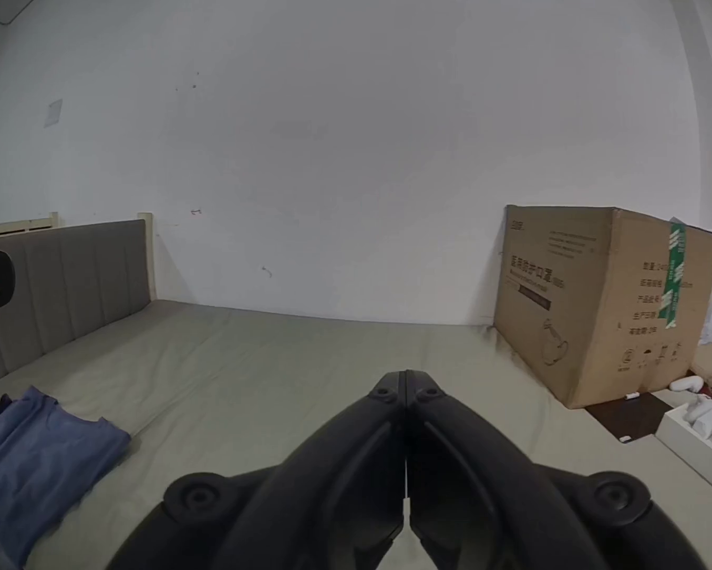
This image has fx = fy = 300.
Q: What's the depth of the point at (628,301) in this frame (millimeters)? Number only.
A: 487
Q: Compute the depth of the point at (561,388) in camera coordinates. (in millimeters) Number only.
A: 614
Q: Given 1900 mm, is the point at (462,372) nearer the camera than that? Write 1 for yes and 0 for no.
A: 1
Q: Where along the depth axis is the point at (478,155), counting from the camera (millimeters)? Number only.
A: 984
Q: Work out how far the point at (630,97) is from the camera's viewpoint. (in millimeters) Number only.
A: 788
